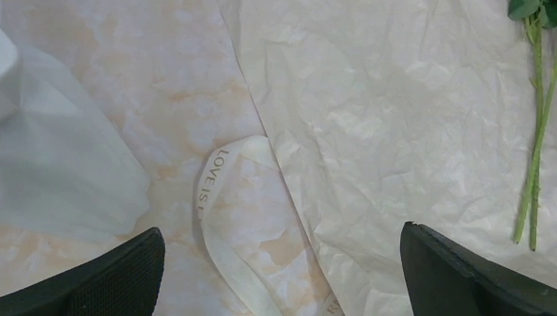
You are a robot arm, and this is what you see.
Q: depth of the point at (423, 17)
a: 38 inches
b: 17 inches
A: b: 17 inches
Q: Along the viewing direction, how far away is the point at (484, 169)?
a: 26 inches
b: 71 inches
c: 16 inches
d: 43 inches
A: c: 16 inches
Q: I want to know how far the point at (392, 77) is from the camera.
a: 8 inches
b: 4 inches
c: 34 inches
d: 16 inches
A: d: 16 inches
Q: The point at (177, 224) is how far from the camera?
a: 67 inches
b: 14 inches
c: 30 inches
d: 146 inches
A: b: 14 inches
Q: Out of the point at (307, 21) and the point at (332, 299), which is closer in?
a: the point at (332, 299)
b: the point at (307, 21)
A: a: the point at (332, 299)
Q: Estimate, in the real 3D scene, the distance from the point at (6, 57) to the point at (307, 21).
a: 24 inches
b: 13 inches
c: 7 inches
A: b: 13 inches
